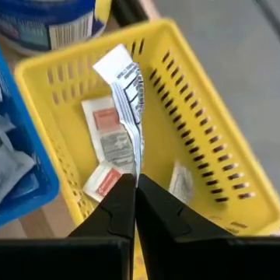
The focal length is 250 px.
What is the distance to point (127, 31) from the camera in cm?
16.7

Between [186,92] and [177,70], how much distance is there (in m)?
0.018

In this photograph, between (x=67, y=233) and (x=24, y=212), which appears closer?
(x=24, y=212)

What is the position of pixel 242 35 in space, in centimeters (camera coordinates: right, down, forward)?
(56.8, -58.2, 145.6)

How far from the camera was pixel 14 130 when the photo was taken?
0.165 meters

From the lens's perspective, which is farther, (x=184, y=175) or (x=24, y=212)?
(x=184, y=175)

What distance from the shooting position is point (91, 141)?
0.638 ft

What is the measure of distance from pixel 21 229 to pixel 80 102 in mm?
104

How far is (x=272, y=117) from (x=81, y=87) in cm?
135.6

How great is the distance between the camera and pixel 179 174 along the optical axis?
0.638 feet

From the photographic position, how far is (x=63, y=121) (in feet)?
0.632

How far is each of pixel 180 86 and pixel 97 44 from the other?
6.7cm

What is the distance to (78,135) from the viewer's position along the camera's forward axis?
19.3cm

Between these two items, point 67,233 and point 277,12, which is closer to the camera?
point 67,233

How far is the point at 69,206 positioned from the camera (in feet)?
0.422

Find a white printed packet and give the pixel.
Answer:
[123,77]

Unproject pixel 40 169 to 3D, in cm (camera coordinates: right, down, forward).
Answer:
(-6.4, 1.9, 15.4)

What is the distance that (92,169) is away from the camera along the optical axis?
0.621ft
